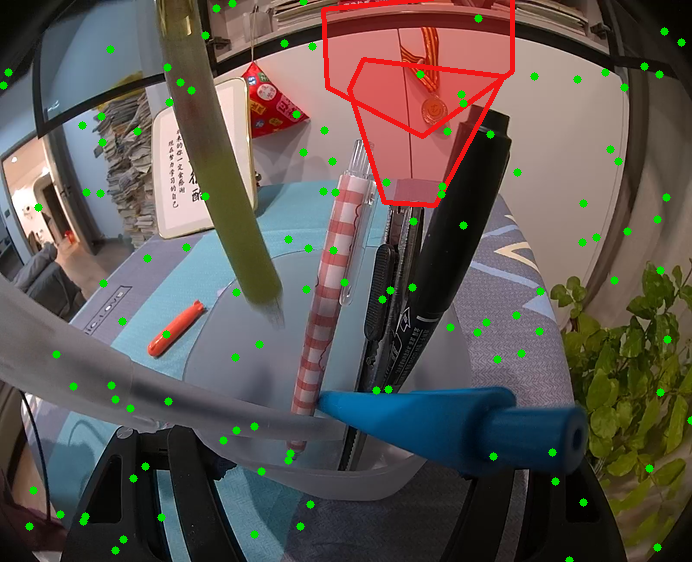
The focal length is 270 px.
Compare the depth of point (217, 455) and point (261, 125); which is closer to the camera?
point (217, 455)
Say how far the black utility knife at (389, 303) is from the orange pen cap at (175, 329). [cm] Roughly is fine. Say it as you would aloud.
twenty centimetres
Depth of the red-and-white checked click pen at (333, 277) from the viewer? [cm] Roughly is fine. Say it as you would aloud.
eight centimetres
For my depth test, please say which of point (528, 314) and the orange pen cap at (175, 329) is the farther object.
the orange pen cap at (175, 329)
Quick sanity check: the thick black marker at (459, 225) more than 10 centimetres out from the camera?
no
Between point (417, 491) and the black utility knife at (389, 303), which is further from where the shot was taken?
point (417, 491)
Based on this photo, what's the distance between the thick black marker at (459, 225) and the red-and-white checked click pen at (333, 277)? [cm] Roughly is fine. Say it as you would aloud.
four centimetres
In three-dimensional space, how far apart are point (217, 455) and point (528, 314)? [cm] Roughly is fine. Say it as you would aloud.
twenty-one centimetres
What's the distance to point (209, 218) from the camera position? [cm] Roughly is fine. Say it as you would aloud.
thirty-five centimetres
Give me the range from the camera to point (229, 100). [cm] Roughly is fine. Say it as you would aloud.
twenty-nine centimetres
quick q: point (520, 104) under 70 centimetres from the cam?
yes
